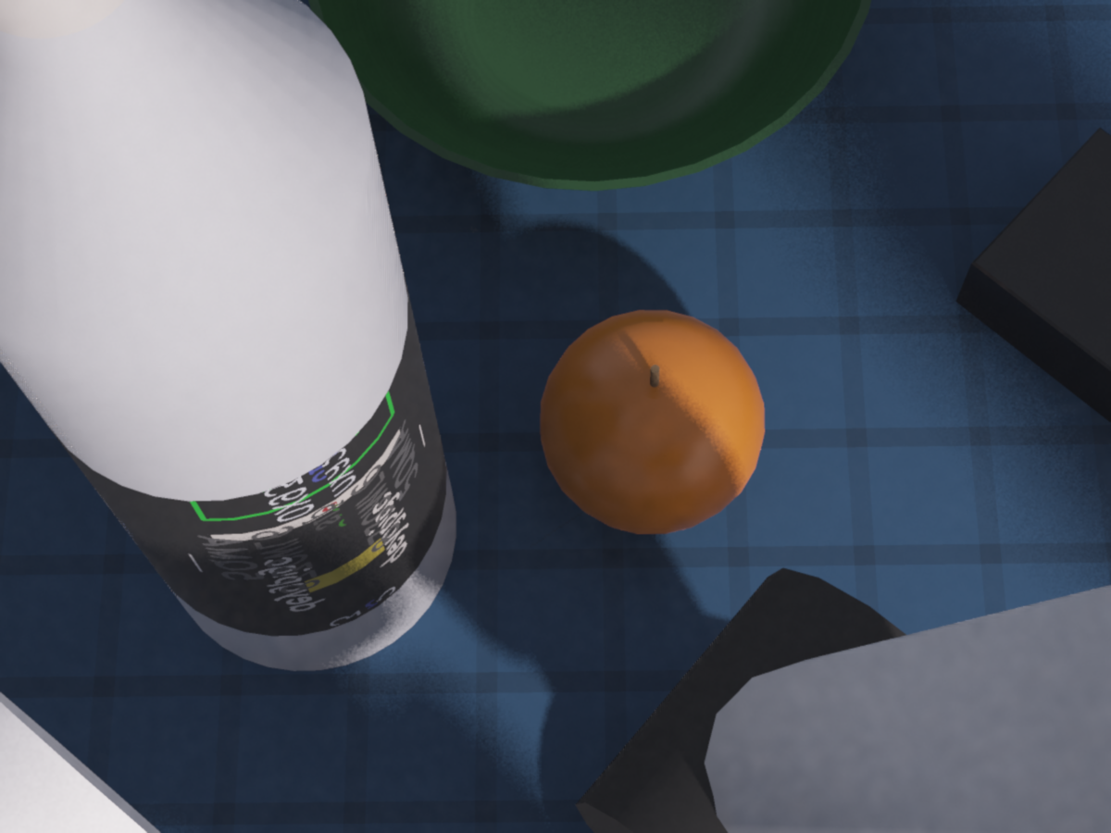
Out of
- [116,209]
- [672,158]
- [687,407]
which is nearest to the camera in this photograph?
[116,209]

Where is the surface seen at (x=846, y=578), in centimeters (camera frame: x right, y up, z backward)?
(8.6, -4.8, -57.4)

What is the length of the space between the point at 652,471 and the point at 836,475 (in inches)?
3.12

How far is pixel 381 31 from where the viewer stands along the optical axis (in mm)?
622

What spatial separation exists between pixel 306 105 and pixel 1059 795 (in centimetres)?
18.6

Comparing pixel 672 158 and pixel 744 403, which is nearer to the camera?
pixel 744 403

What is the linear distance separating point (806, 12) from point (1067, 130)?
0.093 meters

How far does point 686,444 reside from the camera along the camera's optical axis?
0.531 m

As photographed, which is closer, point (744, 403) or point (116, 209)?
point (116, 209)

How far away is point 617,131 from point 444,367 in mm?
97

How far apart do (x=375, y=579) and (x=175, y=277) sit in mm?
187

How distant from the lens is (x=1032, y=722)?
24.5 cm

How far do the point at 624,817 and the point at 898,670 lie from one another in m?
0.112

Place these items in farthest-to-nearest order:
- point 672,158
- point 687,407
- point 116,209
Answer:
1. point 672,158
2. point 687,407
3. point 116,209

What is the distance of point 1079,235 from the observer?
58.1 cm

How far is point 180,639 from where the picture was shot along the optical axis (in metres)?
0.572

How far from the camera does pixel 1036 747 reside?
0.243 metres

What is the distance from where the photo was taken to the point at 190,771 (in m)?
0.558

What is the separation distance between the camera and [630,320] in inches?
21.63

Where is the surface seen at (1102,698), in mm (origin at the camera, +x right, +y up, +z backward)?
(64, -33, -227)

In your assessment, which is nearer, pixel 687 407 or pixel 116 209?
pixel 116 209

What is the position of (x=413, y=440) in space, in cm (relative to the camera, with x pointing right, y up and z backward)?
(-3.5, -0.6, -47.3)

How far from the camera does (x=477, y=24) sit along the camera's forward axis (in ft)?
2.105
